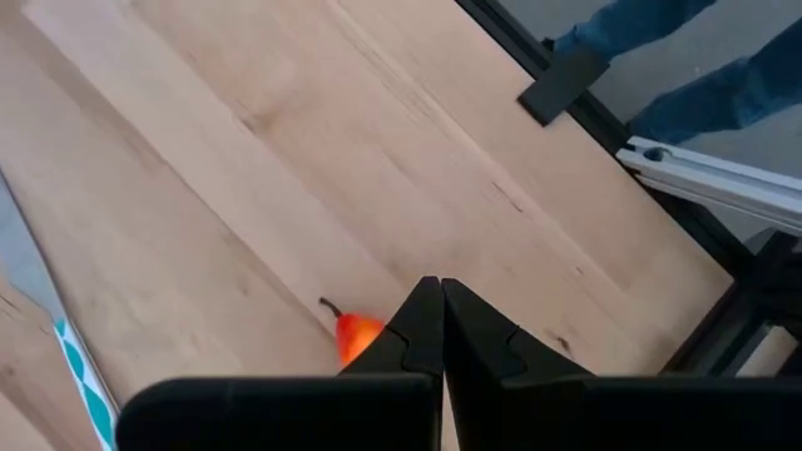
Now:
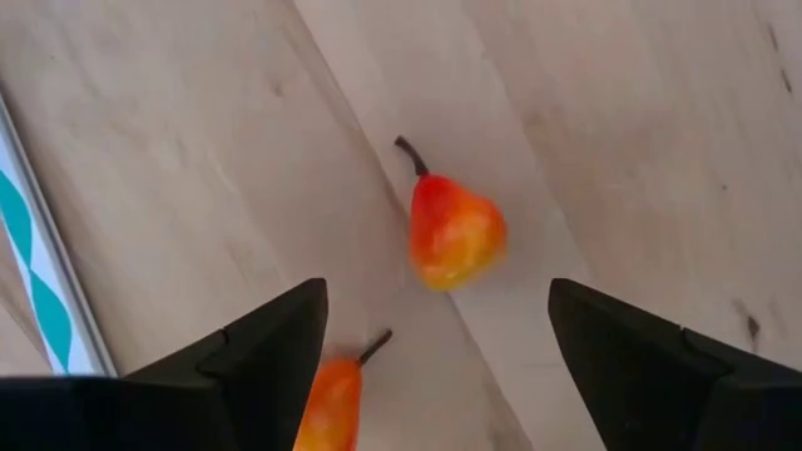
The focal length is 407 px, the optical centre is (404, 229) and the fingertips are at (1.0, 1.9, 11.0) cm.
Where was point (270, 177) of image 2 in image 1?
[250, 341]
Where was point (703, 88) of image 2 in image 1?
[476, 222]
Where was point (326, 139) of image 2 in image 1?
[277, 311]
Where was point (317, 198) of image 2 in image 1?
[280, 345]
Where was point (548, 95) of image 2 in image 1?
[395, 250]
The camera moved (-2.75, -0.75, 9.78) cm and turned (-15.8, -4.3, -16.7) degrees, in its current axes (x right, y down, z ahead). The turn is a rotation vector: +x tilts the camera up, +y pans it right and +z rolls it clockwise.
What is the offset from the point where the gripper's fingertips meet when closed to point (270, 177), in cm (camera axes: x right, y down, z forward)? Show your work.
Match in image 1: (250, 341)
Lens distortion: small
With the camera's turn undone = (250, 341) rotated by (15.8, 4.3, 16.7) degrees = (278, 184)
Shift in x = 278 - 270 = 8 px, too small to triangulate
Depth by eye: about 13.1 cm
Right of the camera = (x - centre x) * depth / focal length = (270 - 404) * 13.1 / 407 = -4.3 cm
Down from the camera = (y - centre y) * depth / focal length = (177 - 229) * 13.1 / 407 = -1.7 cm
From the fingertips = (right, down, depth) - fingertips = (-4.3, -1.7, 13.1) - (1.0, 1.9, 11.0) = (-5.3, -3.6, 2.1) cm
Between the fingers? no
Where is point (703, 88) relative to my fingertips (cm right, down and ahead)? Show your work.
Match in image 1: (476, 222)
Lens distortion: small
With the camera's turn undone = (476, 222) rotated by (15.8, 4.3, 16.7) degrees = (527, 134)
Shift in x = 527 - 703 = -176 px
Pixels from centre = 527 - 404 = 123 px
Depth = (focal length * move right - pixels from centre * move ahead) / shift = (407 * (-2.75) - 123 * 9.78) / (-176) = (-1119.25 - 1202.94) / (-176) = -2322.19 / (-176) = 13.2 cm
Right of the camera = (x - centre x) * depth / focal length = (703 - 404) * 13.2 / 407 = 9.7 cm
Down from the camera = (y - centre y) * depth / focal length = (88 - 229) * 13.2 / 407 = -4.6 cm
From the fingertips = (right, down, depth) - fingertips = (9.7, -4.6, 13.2) - (1.0, 1.9, 11.0) = (8.7, -6.5, 2.2) cm
Between the fingers? no
